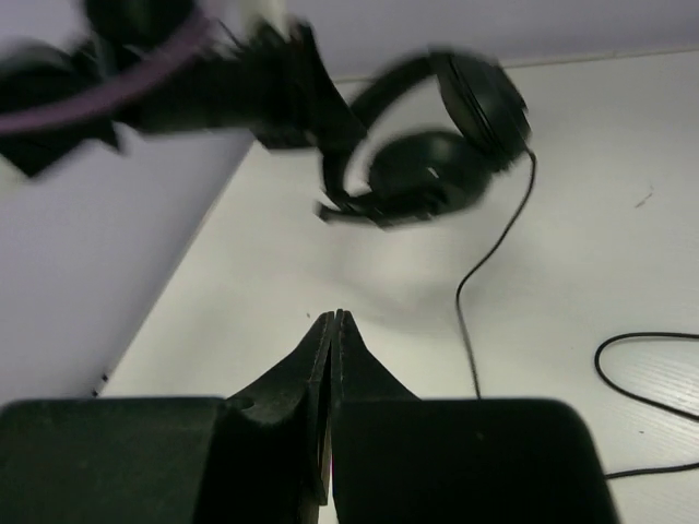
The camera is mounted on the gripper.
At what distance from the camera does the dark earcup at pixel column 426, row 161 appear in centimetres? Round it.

Roughly 28 centimetres.

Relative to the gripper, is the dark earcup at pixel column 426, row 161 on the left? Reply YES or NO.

NO

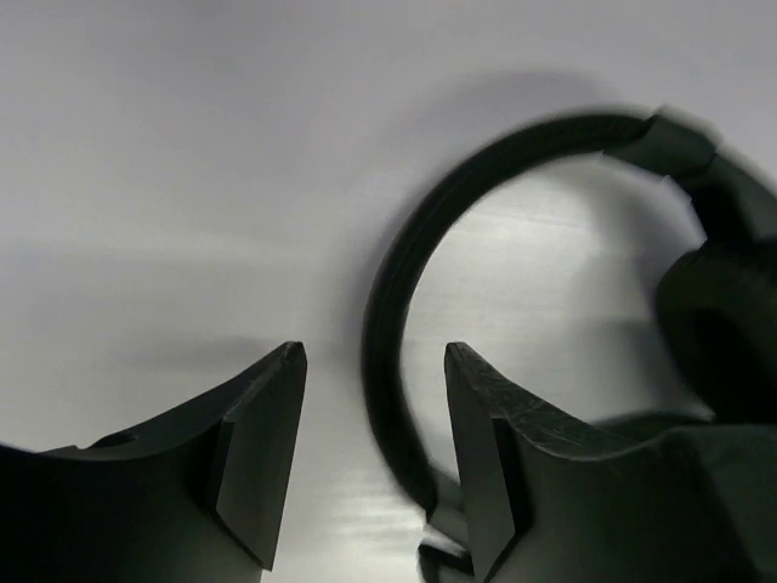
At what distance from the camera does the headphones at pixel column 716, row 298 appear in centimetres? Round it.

Roughly 16 centimetres.

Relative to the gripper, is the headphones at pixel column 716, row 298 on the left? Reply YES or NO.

NO

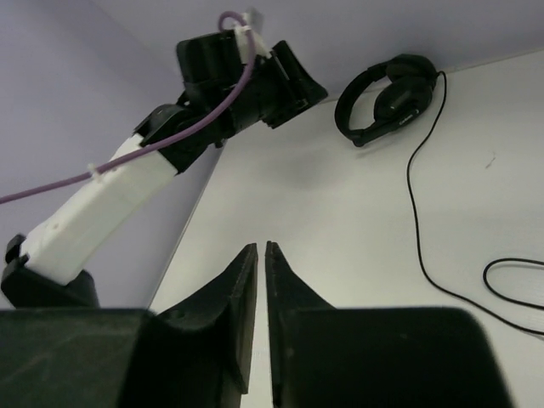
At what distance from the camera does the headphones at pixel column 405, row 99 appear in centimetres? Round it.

Roughly 51 centimetres.

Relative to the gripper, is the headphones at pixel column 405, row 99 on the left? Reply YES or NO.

NO

